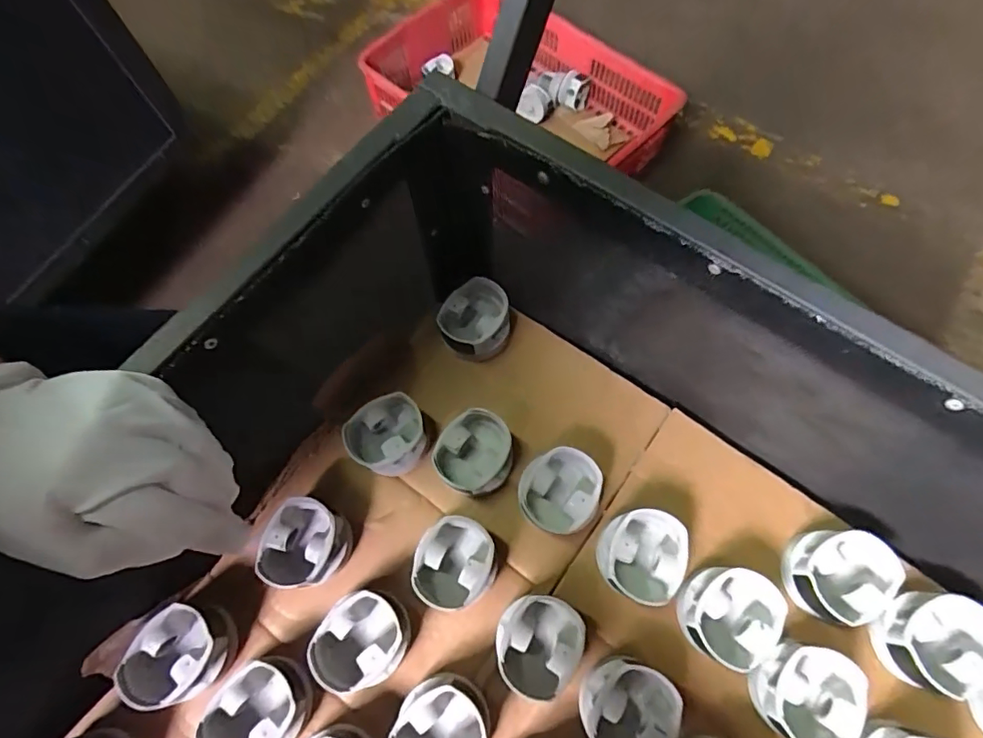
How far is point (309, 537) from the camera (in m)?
0.452
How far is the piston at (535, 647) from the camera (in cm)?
43.0
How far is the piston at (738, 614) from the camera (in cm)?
44.1
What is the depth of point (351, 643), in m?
0.423
